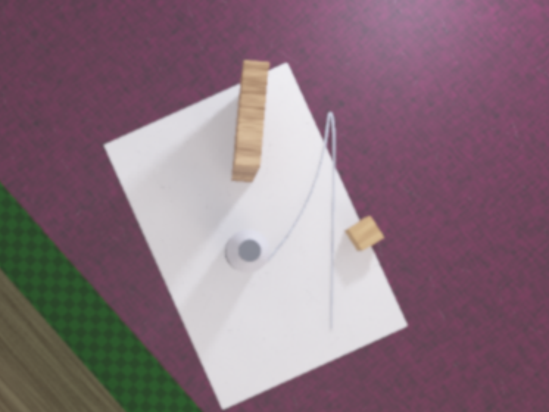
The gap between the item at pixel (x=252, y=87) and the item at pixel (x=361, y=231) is 16.3 centimeters.
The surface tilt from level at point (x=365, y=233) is 0°.
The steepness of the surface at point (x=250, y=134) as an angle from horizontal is 0°.
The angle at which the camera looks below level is 83°.
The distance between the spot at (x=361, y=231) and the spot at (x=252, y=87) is 29.2 centimeters.
